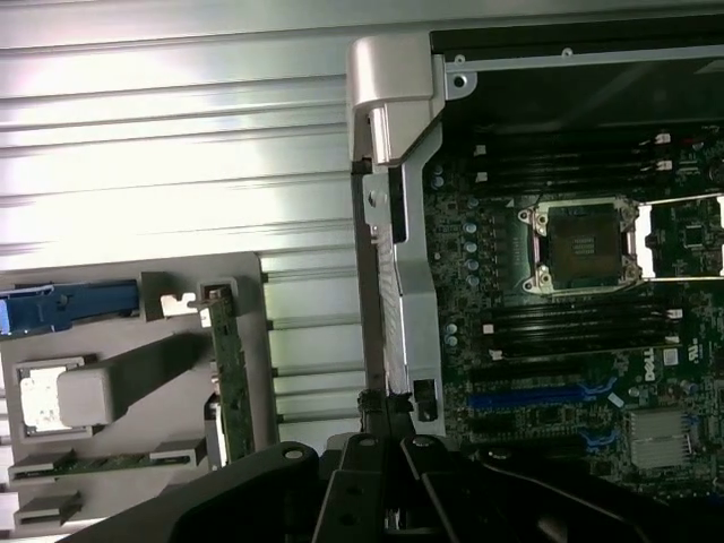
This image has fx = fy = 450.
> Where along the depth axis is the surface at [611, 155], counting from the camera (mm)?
Roughly 351 mm.
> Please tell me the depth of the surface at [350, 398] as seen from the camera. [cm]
Approximately 37 cm.
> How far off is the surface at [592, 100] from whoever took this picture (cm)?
Its depth is about 29 cm.
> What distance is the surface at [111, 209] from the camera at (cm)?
The surface at [111, 209] sits about 37 cm away.
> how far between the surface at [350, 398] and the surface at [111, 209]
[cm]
My estimate is 25 cm.
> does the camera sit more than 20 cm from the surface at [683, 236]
yes
